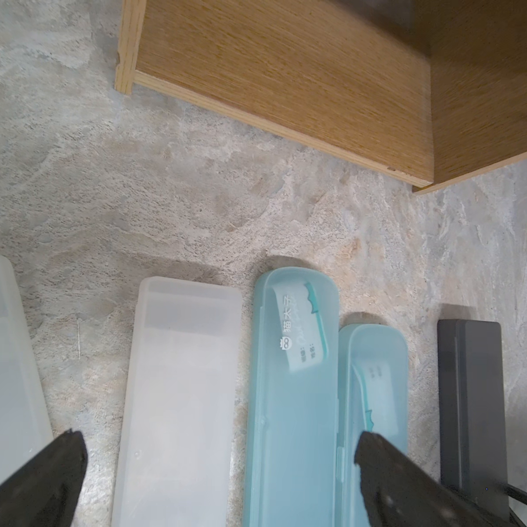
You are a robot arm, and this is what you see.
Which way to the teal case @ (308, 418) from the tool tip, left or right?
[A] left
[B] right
B
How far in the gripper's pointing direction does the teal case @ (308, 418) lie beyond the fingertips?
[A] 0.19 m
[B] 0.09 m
B
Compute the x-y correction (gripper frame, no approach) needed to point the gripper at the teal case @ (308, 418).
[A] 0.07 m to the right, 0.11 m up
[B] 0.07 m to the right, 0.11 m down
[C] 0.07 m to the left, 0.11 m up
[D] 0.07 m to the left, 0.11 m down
B
